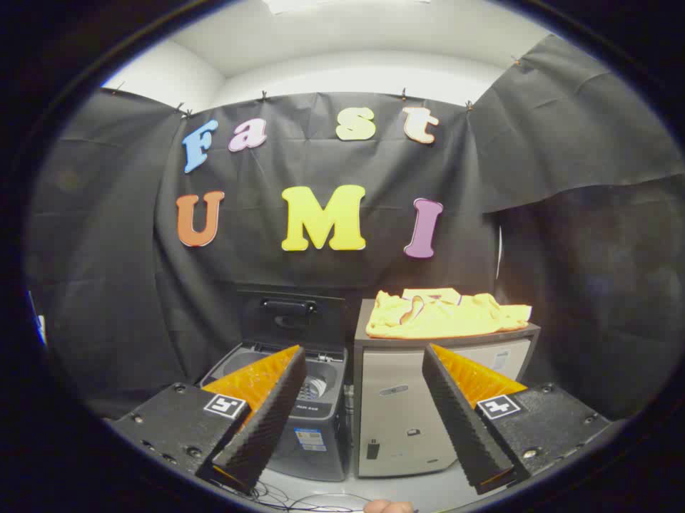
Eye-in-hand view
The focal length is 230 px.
Say the depth of the point at column 186, row 241. -> ~97.4 centimeters.
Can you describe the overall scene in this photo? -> A wide-angle view shows two gripper fingers reaching into a space hung with dark curtains and decorated with colourful letters. Below the letters are an open top-loading washing machine and a cabinet with fabric lying on top. Some cables run along the pale floor.
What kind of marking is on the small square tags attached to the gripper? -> Black-and-white marker patterns
Quick sanity check: the yellow garment at column 444, row 313 more than 22 centimeters out from the camera? True or false? -> True.
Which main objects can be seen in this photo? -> There are gripper fingers, a washing machine, a cabinet, a piece of fabric, large letters, dark curtains and some cables.
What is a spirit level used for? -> It is used to check whether a surface is level or upright.
